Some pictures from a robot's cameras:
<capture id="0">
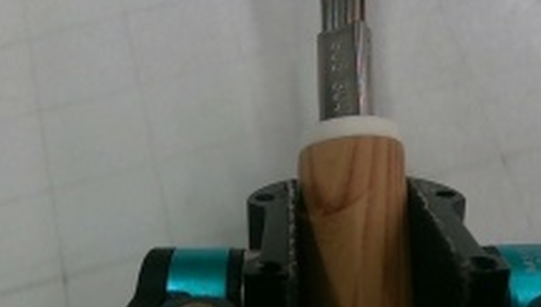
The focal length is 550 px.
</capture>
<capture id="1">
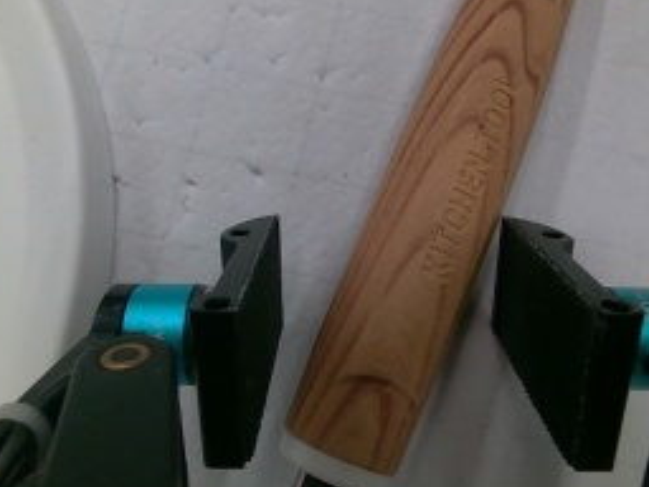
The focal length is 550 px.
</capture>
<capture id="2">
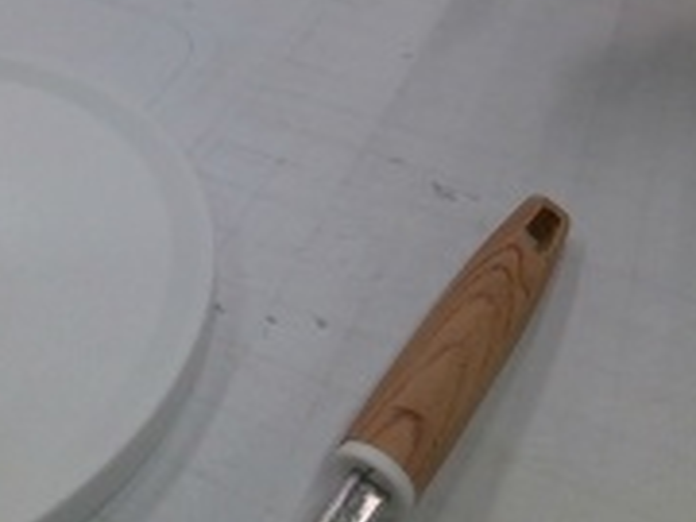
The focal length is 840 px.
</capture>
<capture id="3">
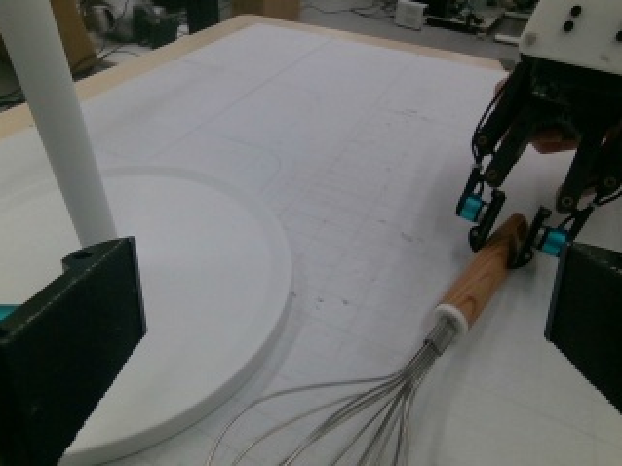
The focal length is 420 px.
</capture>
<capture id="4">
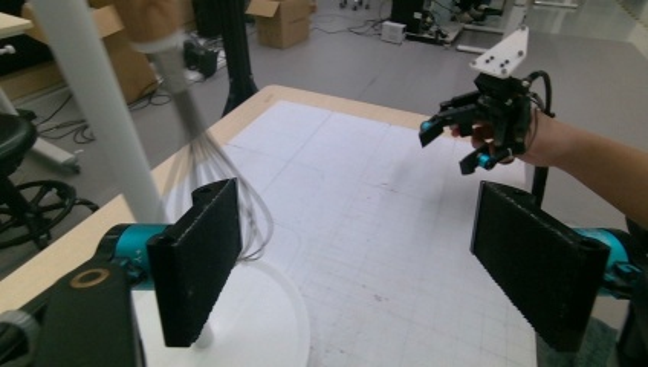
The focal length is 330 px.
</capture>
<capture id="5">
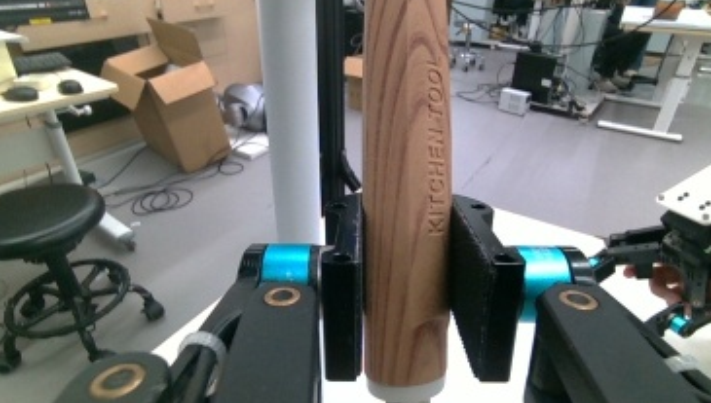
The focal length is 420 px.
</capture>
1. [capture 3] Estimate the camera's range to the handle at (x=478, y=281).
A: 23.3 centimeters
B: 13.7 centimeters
A
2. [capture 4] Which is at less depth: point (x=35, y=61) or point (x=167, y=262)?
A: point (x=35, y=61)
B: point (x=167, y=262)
B
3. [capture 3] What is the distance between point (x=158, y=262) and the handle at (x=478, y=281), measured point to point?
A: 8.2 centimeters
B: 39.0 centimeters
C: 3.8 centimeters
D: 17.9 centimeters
D
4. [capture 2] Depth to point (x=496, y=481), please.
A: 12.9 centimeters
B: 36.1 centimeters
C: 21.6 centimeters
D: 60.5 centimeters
C
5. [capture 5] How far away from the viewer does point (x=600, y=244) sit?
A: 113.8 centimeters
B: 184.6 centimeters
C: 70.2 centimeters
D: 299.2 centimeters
C
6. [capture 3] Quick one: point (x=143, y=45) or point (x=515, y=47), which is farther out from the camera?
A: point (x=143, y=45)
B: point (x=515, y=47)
B
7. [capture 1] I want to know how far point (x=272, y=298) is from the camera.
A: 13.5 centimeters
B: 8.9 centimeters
B
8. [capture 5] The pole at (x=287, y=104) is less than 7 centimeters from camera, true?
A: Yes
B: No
B
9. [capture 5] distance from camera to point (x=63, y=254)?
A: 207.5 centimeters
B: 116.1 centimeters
B
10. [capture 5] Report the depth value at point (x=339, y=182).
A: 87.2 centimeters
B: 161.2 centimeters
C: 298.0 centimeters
B
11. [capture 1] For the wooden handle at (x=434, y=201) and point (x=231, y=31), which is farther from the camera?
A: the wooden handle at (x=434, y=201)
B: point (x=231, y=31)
B
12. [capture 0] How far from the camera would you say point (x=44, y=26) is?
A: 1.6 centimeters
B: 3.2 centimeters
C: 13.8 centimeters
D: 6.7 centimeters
C
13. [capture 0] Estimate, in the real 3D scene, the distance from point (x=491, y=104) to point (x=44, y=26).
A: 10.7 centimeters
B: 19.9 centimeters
A
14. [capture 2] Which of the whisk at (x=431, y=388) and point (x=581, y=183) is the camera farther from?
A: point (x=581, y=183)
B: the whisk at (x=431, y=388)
A
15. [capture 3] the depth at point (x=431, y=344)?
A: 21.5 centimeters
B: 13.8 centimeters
A
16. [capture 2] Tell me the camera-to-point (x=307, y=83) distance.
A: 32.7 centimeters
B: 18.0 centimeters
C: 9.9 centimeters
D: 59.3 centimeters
A
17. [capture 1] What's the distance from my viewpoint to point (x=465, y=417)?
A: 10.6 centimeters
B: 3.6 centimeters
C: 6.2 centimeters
A
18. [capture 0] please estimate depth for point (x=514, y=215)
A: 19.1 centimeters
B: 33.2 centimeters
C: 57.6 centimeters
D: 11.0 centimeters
D
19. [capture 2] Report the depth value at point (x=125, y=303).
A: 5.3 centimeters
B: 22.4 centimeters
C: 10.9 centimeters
B
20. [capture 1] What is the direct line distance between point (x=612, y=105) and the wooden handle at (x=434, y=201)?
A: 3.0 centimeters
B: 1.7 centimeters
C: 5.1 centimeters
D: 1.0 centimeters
C
